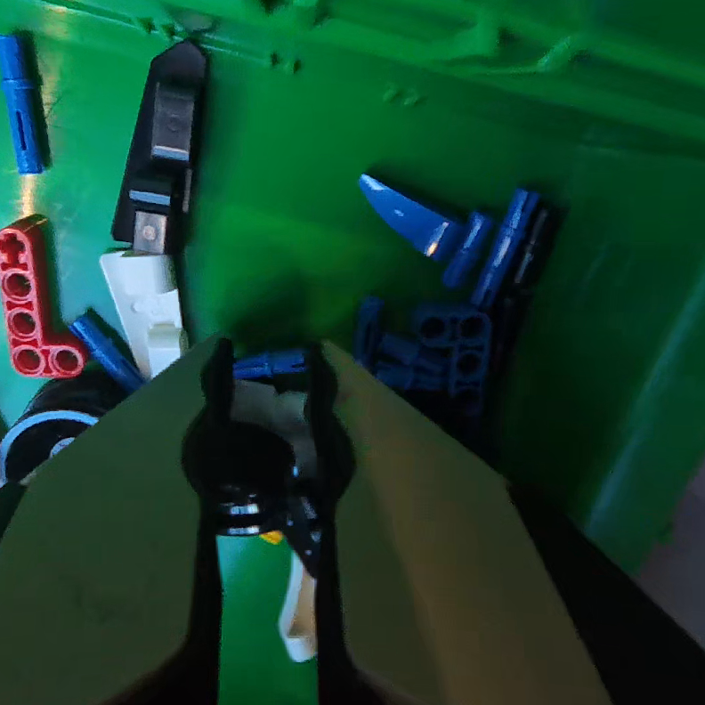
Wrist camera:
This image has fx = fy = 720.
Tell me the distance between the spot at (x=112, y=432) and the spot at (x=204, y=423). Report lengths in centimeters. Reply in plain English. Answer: I'd say 1.3 cm.
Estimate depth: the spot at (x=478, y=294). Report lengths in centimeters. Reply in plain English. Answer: Around 15.2 cm.
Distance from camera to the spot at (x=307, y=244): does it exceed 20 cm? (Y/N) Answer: N
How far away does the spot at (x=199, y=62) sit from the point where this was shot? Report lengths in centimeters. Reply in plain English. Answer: Somewhere near 13.4 cm.
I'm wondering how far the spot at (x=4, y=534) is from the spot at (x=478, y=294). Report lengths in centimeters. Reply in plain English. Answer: They're about 10.3 cm apart.
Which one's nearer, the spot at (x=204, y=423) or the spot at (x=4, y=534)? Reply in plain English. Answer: The spot at (x=4, y=534), it seems.
